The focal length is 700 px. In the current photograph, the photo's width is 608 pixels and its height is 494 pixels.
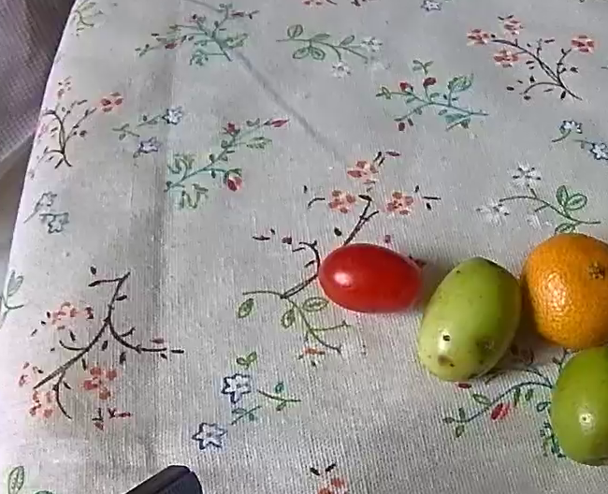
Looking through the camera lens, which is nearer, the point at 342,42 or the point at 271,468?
the point at 271,468

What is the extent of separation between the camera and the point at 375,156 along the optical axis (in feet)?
0.832

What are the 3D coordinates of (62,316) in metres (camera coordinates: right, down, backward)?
(-0.082, 0.022, -0.224)

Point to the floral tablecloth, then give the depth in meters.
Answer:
(420, 96), 0.270 meters

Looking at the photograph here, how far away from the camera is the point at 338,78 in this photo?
28.3 cm

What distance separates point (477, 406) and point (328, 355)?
47 mm

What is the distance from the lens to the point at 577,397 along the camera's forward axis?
0.166 metres

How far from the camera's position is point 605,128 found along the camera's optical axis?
249mm

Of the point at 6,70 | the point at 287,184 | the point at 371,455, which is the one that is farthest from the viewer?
the point at 6,70

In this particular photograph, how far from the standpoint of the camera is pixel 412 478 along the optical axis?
18.0cm

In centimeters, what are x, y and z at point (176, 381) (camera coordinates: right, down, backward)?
(-4.0, 4.0, -20.9)

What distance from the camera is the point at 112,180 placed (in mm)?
261

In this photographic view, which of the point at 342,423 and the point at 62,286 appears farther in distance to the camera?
the point at 62,286

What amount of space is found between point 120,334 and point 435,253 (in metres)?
0.106

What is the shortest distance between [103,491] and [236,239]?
9.5 cm

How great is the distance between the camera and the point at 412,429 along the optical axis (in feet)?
0.616

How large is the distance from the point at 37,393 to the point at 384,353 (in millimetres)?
110

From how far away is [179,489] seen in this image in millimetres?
128
